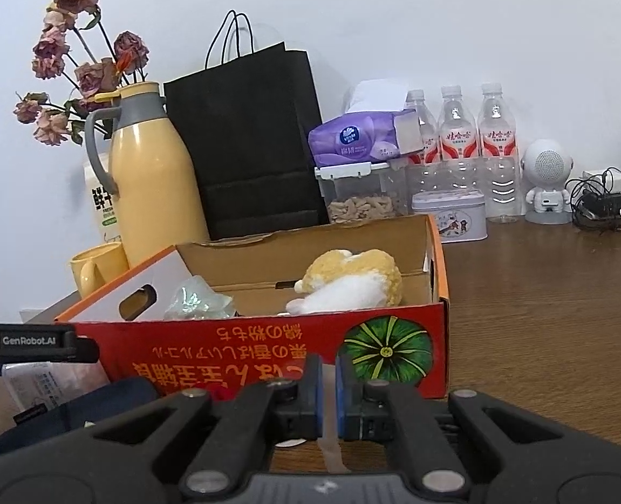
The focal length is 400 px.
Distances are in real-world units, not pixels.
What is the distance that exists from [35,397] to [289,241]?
324 millimetres

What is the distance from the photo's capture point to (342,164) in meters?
0.561

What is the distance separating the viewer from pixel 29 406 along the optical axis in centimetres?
25.4

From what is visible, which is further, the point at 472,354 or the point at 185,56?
the point at 185,56

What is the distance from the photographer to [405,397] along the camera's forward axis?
0.290 feet

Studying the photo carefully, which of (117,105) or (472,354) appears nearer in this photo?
(472,354)

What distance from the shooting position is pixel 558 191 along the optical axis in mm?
551

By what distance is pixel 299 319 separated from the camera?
0.241 meters

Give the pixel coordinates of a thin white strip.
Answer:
(332,440)

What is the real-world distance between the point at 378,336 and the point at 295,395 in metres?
0.144

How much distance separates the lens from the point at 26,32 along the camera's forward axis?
0.826 m

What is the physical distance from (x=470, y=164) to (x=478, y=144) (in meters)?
0.036

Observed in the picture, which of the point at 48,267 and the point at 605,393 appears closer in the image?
the point at 605,393

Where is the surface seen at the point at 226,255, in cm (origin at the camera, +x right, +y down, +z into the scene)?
(-10.7, 0.4, 50.2)

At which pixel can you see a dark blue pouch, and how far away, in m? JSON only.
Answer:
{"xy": [78, 411], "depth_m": 0.224}

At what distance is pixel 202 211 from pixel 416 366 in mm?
478

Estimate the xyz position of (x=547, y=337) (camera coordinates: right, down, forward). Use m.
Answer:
(0.189, 0.067, 0.275)

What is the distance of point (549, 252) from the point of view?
17.38 inches

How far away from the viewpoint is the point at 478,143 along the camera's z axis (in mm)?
575
